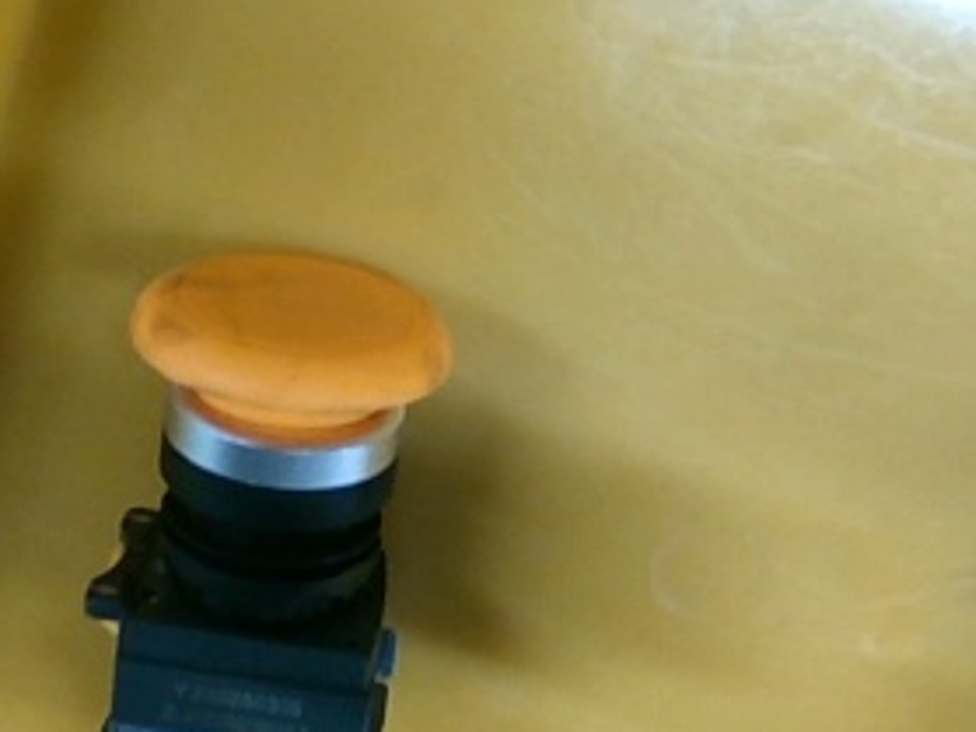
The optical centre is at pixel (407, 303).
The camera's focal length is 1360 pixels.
With axes x right, y down, z forward, give the vector in m that goes from the camera to the yellow button.

[-0.013, 0.005, 0.158]

